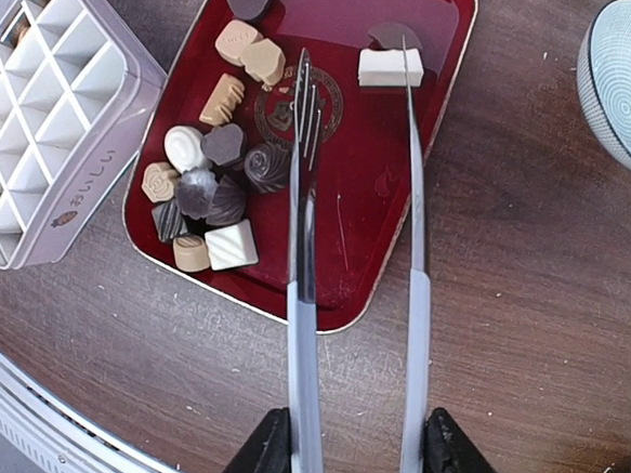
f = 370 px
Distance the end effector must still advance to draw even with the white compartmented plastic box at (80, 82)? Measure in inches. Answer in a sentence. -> The approach depth from the fingertips to the white compartmented plastic box at (80, 82) is about 5.2 in.
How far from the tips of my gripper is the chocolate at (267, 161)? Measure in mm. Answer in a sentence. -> The distance separating the chocolate at (267, 161) from the fingertips is 148 mm.
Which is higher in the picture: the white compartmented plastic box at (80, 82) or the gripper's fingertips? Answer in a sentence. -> The white compartmented plastic box at (80, 82) is higher in the picture.
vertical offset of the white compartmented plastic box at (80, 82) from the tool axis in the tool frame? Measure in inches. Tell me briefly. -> The gripper should go 4.0 in up.
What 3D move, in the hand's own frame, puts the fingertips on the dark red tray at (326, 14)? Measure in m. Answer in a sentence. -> Move the gripper 0.019 m to the left, 0.130 m up and 0.186 m forward.
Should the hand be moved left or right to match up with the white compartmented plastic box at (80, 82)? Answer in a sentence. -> Relative to my fingers, the white compartmented plastic box at (80, 82) is on my left.
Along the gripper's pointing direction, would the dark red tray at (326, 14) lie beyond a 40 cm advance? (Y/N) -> N.
